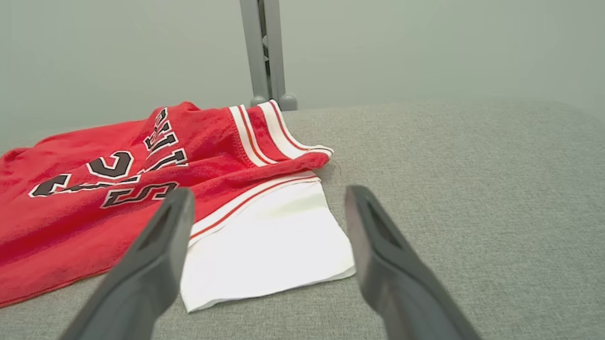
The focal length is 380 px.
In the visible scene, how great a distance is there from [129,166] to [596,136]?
523mm

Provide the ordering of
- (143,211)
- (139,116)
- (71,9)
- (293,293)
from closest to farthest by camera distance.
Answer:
(293,293) < (143,211) < (71,9) < (139,116)

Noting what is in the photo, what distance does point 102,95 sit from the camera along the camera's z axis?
0.892 meters

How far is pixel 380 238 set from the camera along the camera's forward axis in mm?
90

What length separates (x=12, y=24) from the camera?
0.785 m

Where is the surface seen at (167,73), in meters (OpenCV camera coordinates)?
(-0.318, -0.228, 0.870)

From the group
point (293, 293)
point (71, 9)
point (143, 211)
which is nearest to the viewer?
point (293, 293)

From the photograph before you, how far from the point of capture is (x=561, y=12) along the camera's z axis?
2.597 feet

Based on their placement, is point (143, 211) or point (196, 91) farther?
point (196, 91)

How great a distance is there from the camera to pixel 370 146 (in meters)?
0.441

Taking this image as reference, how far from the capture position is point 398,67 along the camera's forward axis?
86.8 cm

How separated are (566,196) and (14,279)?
0.476 metres

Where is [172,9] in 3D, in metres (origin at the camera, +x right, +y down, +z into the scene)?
(-0.280, -0.346, 0.791)

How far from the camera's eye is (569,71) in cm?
85.5

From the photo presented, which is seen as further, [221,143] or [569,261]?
[221,143]

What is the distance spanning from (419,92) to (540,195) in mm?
566

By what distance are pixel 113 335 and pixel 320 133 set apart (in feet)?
1.384

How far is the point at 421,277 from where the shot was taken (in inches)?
3.15

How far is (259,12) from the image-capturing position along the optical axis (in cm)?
80.7

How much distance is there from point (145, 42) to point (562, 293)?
33.37 inches

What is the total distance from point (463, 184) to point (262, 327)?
0.234 meters

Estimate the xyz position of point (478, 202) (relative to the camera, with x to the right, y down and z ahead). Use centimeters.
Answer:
(15.3, 2.9, 35.7)

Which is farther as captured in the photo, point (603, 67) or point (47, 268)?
point (603, 67)
